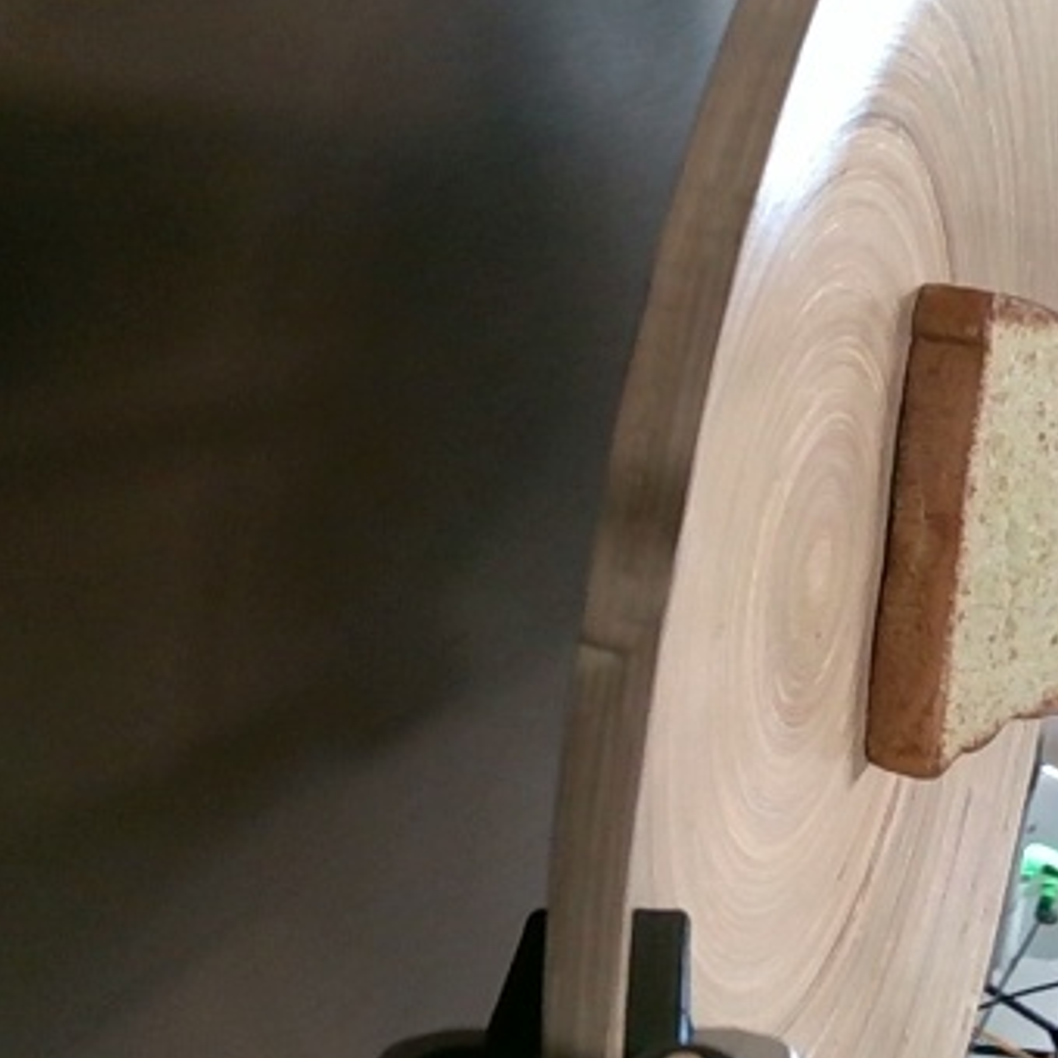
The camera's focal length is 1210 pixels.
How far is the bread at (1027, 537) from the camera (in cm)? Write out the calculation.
Actual span ≈ 10.2 cm
Opposite edges: (1004, 724), (1056, 317)
Apparent span = √((1056 − 1004)² + (724 − 317)²) = 410 px
Distance = focal length × actual span ÷ apparent span = 1210 × 10.2 ÷ 410 = 30.1 cm
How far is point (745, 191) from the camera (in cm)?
11.4
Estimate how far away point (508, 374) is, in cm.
23.3
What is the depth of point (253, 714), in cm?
18.7
